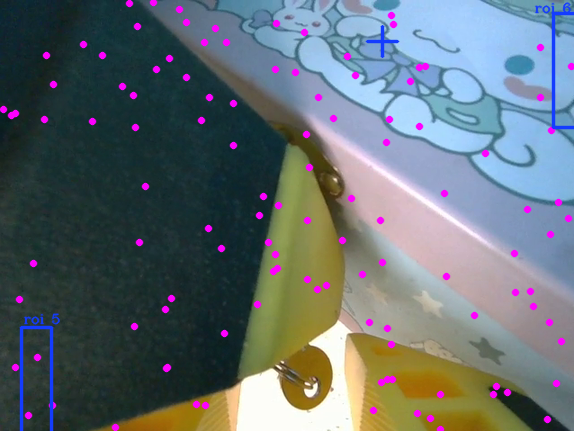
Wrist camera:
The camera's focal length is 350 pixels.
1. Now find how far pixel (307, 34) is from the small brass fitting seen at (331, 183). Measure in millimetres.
34
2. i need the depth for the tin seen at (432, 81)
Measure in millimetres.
68
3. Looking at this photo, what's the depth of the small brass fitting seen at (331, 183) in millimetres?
74
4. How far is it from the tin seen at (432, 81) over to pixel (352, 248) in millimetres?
42
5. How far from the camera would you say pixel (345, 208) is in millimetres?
78
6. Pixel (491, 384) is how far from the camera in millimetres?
64
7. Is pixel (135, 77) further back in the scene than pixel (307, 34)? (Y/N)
N
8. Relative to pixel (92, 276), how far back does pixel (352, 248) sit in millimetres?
49
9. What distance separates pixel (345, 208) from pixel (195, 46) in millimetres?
50
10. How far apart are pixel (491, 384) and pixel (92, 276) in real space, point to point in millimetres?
69
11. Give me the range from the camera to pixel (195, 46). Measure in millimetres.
81
